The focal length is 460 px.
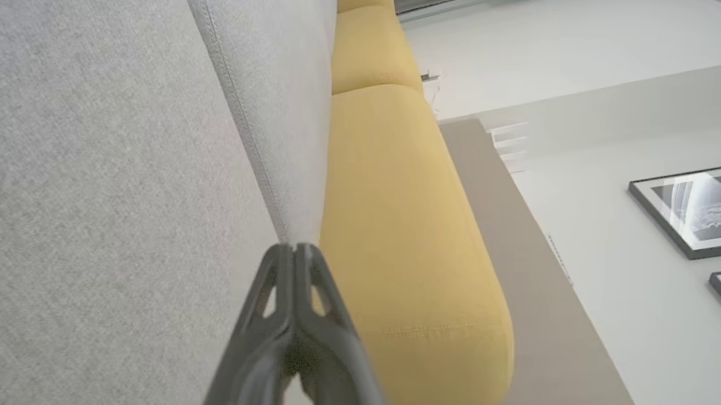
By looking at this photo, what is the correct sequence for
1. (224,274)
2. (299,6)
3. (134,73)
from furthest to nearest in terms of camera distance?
(299,6), (224,274), (134,73)

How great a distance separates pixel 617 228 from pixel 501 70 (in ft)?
3.221

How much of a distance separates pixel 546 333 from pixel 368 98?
0.913 meters

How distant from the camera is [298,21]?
937 millimetres

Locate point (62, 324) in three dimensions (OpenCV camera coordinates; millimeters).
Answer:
(-114, 47, 158)

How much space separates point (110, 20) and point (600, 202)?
1.930 m

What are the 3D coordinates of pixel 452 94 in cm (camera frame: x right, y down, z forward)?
(41.9, -50.1, 222.7)

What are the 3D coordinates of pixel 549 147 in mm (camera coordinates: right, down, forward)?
(819, -238, 2148)

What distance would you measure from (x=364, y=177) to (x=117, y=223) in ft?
3.216

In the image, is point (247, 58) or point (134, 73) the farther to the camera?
point (247, 58)

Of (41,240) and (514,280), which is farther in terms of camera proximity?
(514,280)

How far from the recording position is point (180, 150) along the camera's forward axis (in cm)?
27.6

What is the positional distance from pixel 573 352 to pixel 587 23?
7.218ft

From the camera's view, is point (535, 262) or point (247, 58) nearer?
point (247, 58)

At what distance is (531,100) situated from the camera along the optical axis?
2039mm

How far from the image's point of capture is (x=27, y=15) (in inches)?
6.55

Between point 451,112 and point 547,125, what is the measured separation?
0.406 meters

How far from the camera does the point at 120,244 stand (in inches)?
7.86

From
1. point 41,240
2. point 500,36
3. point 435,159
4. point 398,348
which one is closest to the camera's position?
point 41,240

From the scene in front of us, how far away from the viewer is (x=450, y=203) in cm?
106.8

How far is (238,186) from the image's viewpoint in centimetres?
38.0

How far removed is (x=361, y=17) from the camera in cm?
252.1

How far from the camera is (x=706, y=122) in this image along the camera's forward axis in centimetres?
212.2
